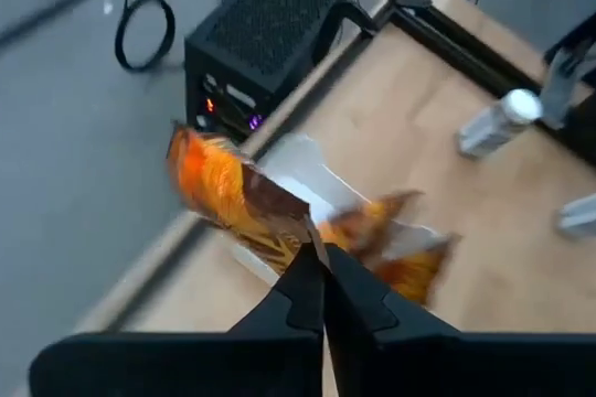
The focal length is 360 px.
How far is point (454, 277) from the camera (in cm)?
44.7
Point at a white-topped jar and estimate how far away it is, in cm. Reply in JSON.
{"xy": [507, 117], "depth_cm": 44.4}
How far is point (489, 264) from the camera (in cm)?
46.7
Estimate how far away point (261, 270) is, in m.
0.361
